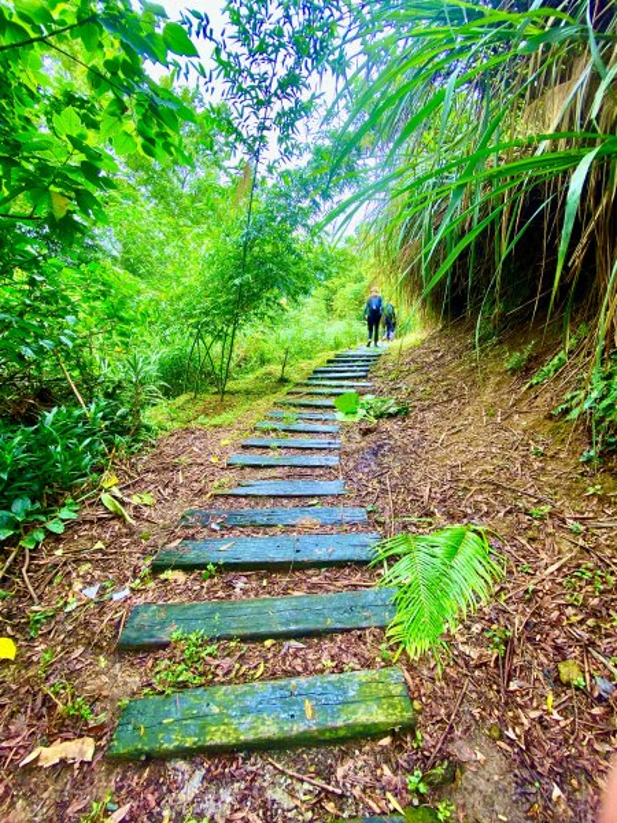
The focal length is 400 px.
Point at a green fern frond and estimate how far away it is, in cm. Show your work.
Location: (435, 582)
Opposite edges: (394, 642), (476, 527)
Span in pixels = √((476 - 394)² + (642 - 527)²) = 141 px
Real span ≈ 53.4 cm
Depth = focal length · real span / span in pixels = 400 · 53.4 / 141 = 151.5 cm
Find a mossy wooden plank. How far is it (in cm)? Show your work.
Location: (263, 715)
Opposite edges: (115, 731), (409, 698)
Span in pixels = √((409 - 115)² + (731 - 698)²) = 296 px
Real span ≈ 86.6 cm
Depth = focal length · real span / span in pixels = 400 · 86.6 / 296 = 117.0 cm
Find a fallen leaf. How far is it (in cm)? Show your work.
Location: (63, 752)
Opposite edges: (21, 761), (93, 748)
Span in pixels = √((93 - 21)² + (761 - 748)²) = 73 px
Real span ≈ 20.6 cm
Depth = focal length · real span / span in pixels = 400 · 20.6 / 73 = 112.9 cm
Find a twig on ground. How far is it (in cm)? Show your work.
Location: (447, 727)
Opposite edges: (428, 770), (468, 681)
Span in pixels = √((468 - 428)² + (770 - 681)²) = 98 px
Real span ≈ 27.4 cm
Depth = focal length · real span / span in pixels = 400 · 27.4 / 98 = 111.8 cm
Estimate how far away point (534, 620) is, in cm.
136.9
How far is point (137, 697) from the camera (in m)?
1.227
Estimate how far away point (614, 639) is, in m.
1.259
